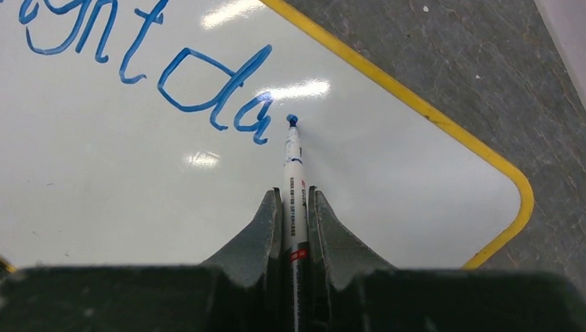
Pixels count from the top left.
Is it more than 4 inches from the camera to the surface at [124, 148]? Yes or no? yes
depth check: the surface at [508, 34] beyond the surface at [395, 247]? Yes or no? yes
how far is it the surface at [77, 56] to the surface at [124, 148]
No need to be exact. Spell it out. two inches
What's the depth to the surface at [77, 56]? No need to be exact. Spell it out. eight inches
